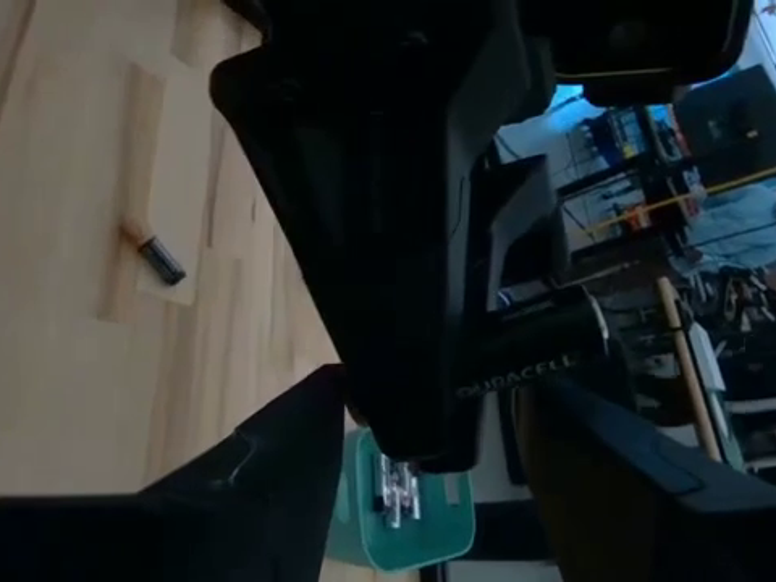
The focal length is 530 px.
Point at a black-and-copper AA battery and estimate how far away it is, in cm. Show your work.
Location: (138, 233)
Edge pixels: (128, 220), (178, 282)
Apparent span = sqrt((178 - 128)^2 + (282 - 220)^2) = 80 px
Actual span: about 5.1 cm
Distance from the camera = focal length * actual span / apparent span = 530 * 5.1 / 80 = 33.8 cm
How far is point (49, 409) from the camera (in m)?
0.275
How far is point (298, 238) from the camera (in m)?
0.092
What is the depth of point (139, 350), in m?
0.325
